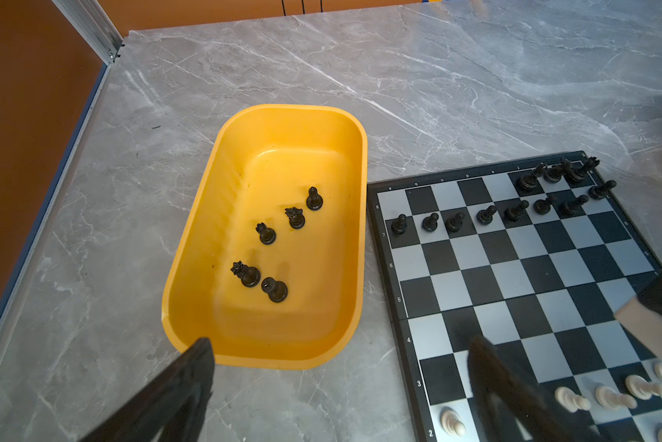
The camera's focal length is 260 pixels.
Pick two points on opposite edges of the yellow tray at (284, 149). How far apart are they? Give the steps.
Actual size ≈ 24.6 cm
Opposite edges: (258, 367), (274, 104)
Size in pixels = √((274 − 258)² + (367 − 104)²) = 263 px
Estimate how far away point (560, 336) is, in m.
0.239
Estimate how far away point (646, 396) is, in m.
0.212
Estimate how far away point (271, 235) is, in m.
0.295
